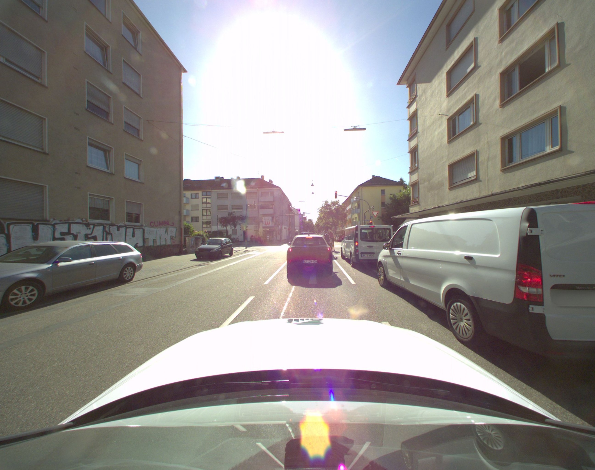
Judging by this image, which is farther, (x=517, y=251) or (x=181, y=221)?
(x=181, y=221)

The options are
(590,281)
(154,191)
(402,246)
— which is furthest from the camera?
(154,191)

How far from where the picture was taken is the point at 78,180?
34.3ft

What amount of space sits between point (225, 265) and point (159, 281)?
4.00m

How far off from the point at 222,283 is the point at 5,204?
8.52 metres

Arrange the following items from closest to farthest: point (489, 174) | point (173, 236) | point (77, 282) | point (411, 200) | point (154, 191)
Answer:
point (77, 282)
point (489, 174)
point (154, 191)
point (173, 236)
point (411, 200)

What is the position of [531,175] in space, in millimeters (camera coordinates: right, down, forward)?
(8598, -2154, 8341)

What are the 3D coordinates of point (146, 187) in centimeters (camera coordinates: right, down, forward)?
(-1028, -298, 1470)

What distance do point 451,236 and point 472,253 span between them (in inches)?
22.9

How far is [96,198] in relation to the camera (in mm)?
11427

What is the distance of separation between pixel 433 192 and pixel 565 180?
9008 mm

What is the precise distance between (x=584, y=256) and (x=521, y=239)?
23.9 inches

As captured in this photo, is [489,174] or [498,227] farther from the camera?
[489,174]

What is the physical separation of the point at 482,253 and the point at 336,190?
77.0 ft

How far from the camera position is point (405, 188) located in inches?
1671

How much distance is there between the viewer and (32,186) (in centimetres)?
883

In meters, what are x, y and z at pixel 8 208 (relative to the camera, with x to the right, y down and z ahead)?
(-10.67, -0.91, 8.12)

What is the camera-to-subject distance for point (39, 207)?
9043 mm

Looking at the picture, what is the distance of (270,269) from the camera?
9916mm

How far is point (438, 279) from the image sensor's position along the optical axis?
3650 mm

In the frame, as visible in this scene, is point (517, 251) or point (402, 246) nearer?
point (517, 251)

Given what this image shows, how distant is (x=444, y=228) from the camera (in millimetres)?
3726

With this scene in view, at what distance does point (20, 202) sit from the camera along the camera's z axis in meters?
8.44
